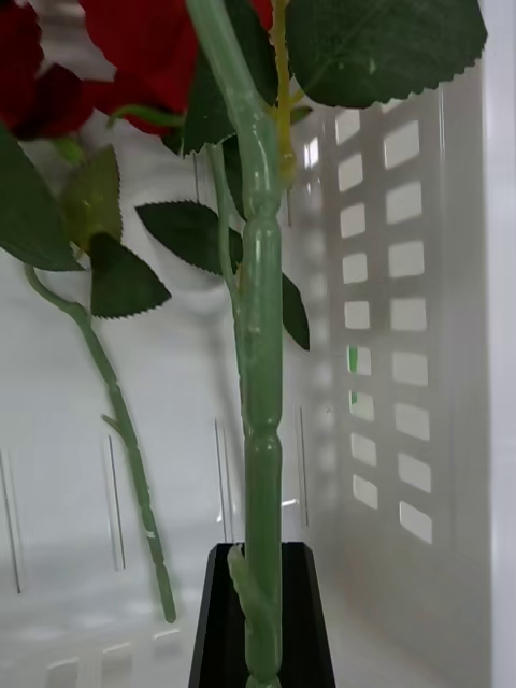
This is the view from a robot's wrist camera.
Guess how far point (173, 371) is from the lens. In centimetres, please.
approximately 22.3 centimeters
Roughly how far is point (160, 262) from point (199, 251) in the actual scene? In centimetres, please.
approximately 2.1 centimeters
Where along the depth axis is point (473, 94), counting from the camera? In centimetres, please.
approximately 15.3 centimeters
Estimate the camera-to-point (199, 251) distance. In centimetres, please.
approximately 21.9 centimeters
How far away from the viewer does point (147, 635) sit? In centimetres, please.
approximately 22.0 centimeters
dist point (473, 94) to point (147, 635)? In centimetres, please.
approximately 28.9 centimeters
